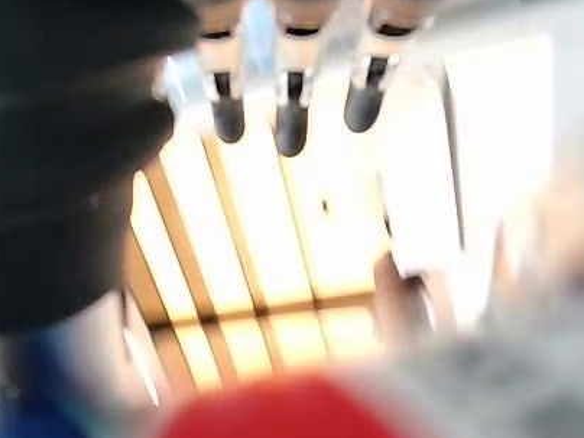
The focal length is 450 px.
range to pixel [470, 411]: 0.082 m.
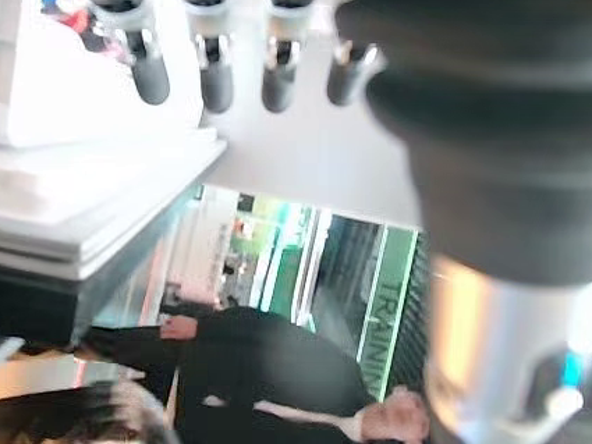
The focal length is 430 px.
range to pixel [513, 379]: 0.106 m.
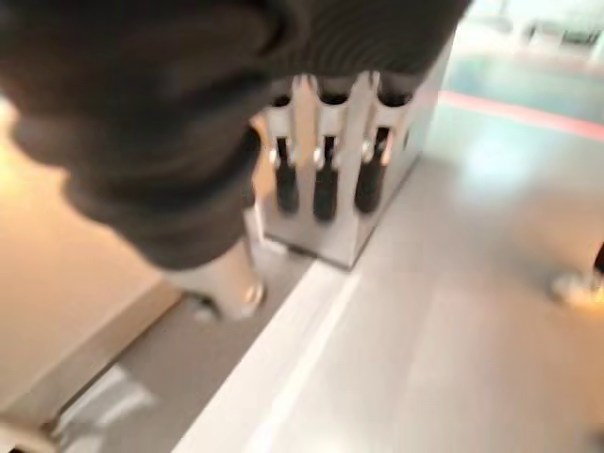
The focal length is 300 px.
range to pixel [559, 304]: 1.014 m.
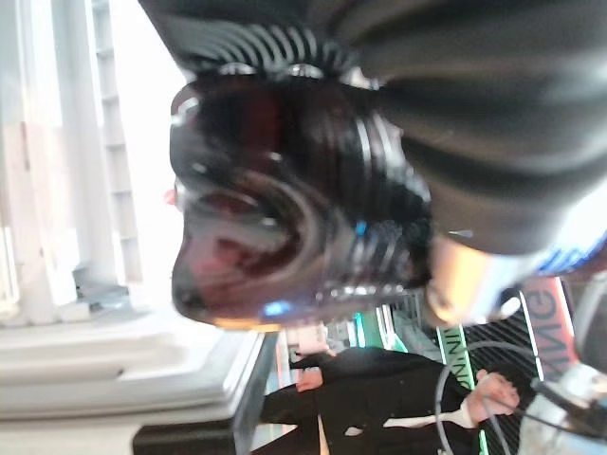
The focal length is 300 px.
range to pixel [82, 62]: 0.241 m.
